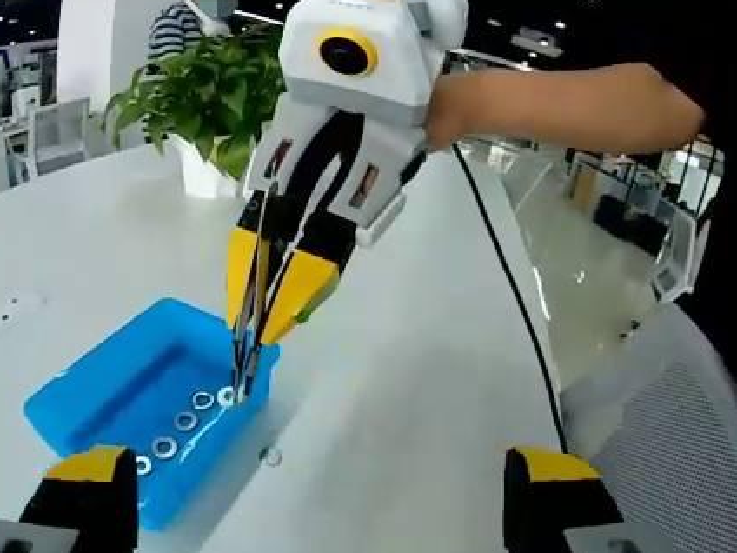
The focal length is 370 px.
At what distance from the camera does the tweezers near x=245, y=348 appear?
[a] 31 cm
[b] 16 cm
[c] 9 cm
[b] 16 cm
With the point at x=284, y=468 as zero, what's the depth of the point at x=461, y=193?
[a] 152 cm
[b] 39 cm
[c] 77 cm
[c] 77 cm
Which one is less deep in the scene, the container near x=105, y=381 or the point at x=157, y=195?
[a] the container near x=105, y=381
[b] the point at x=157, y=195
[a] the container near x=105, y=381
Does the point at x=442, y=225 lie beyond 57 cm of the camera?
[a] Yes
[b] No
[a] Yes
